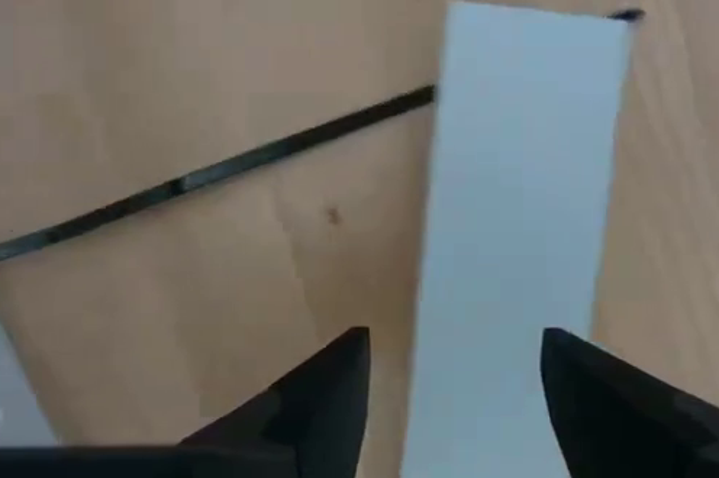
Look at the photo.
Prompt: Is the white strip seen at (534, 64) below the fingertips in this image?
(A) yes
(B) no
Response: B

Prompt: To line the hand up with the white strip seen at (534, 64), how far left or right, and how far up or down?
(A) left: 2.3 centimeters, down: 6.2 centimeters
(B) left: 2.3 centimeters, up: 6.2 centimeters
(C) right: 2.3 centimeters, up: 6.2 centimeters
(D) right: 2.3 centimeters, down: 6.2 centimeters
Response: C

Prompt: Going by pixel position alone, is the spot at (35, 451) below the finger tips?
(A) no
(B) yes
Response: B

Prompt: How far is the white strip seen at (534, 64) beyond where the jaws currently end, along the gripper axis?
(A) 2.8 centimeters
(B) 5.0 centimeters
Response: B

